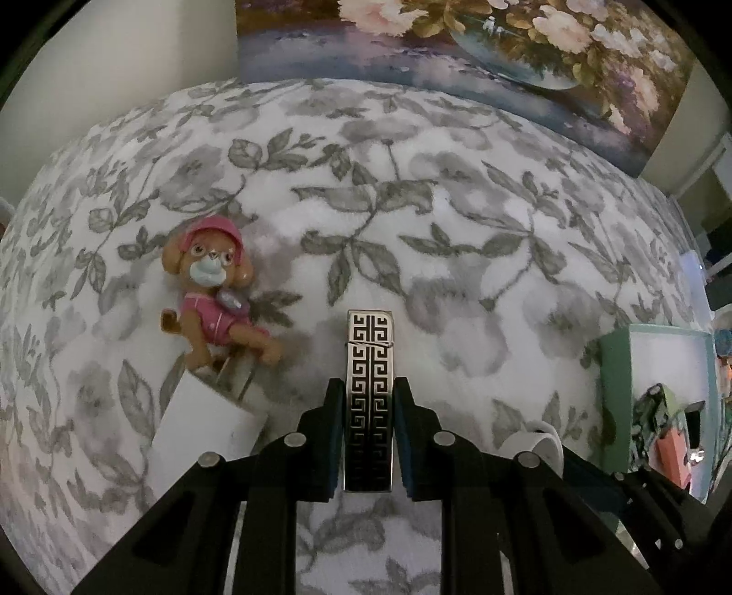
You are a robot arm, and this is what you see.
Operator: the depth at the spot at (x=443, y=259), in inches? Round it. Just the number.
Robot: 6
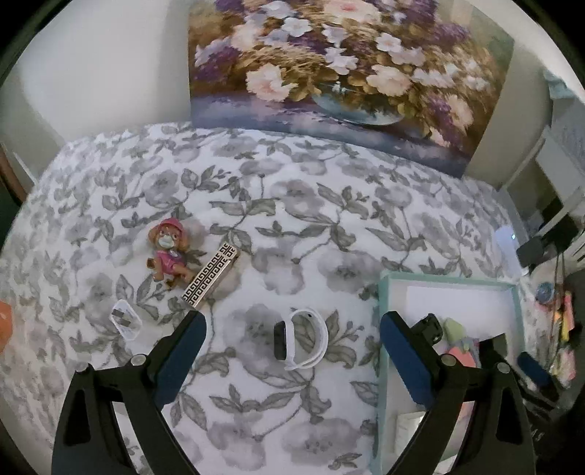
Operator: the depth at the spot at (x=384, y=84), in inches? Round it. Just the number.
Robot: 11
